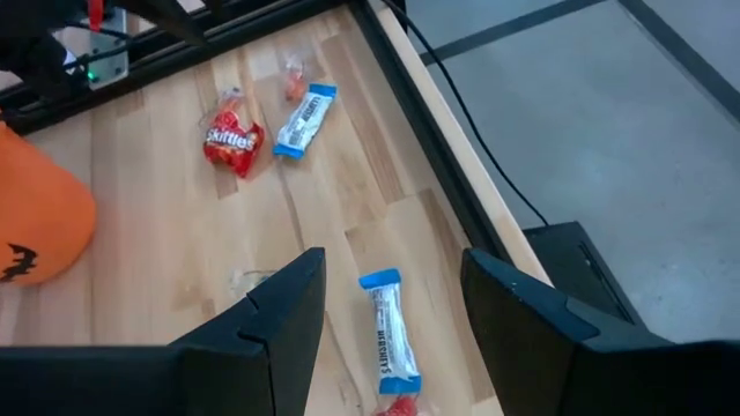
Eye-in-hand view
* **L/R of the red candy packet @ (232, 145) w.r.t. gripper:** left
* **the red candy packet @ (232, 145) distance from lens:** 14.6 inches
